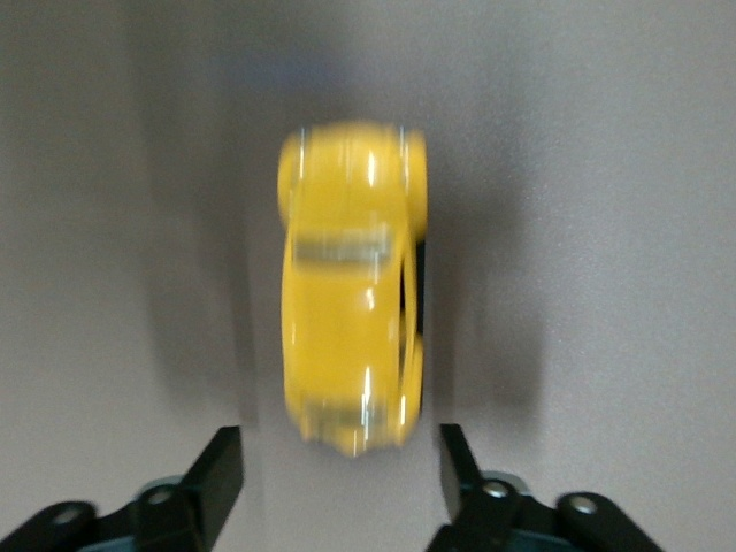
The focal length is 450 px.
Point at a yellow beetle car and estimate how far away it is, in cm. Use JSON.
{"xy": [351, 300], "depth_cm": 11.7}
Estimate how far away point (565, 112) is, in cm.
13.7
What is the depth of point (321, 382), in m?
0.121
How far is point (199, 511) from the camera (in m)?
0.116
